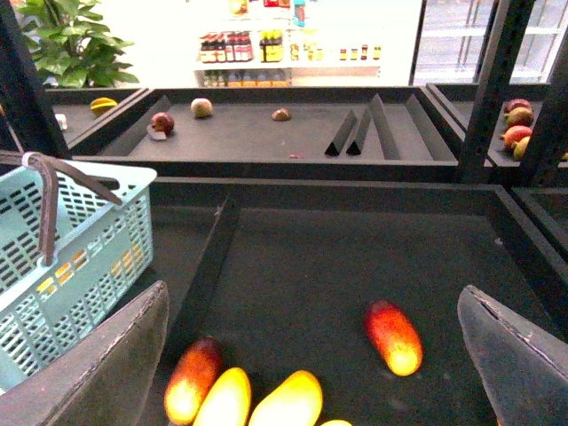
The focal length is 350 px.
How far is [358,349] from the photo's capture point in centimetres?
53.6

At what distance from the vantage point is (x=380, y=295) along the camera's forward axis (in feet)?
2.059

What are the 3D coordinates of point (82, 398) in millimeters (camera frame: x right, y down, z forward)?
(-37, 33, 64)

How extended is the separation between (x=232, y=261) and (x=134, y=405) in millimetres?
641

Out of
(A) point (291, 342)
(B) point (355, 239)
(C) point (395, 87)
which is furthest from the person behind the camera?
(C) point (395, 87)

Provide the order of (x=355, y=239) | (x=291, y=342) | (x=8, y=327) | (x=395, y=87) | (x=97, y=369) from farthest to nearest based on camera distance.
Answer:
(x=395, y=87), (x=355, y=239), (x=291, y=342), (x=8, y=327), (x=97, y=369)

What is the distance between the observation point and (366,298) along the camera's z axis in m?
0.622

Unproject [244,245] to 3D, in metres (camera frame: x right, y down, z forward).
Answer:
(-0.085, 0.060, 0.759)

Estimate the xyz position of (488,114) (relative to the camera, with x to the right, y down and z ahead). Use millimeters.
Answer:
(431, -216, 740)

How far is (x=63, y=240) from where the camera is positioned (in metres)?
0.449

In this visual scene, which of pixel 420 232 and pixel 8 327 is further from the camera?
pixel 420 232

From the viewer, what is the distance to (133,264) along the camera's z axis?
0.634 m

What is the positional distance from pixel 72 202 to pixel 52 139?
0.343 metres

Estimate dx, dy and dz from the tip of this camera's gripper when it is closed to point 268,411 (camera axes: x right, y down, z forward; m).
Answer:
(-0.027, 0.212, 0.323)

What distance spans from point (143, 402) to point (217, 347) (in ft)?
1.468

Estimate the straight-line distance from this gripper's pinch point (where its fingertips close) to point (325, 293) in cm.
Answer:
55.3

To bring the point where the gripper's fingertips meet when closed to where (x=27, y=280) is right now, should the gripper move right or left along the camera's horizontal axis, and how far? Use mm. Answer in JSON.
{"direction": "left", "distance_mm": 300}

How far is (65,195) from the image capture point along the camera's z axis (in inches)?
26.30

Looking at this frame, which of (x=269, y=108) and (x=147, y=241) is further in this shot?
(x=269, y=108)

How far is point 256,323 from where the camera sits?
0.586 metres

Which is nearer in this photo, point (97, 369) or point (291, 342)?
point (97, 369)

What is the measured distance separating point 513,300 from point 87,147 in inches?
47.66

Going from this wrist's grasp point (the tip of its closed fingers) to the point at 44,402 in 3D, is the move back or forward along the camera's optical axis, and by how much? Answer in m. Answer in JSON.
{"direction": "back", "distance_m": 0.041}

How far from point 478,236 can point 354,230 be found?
0.879ft

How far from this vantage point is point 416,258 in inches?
27.95

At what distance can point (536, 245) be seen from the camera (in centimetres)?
62.6

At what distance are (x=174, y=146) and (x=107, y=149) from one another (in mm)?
214
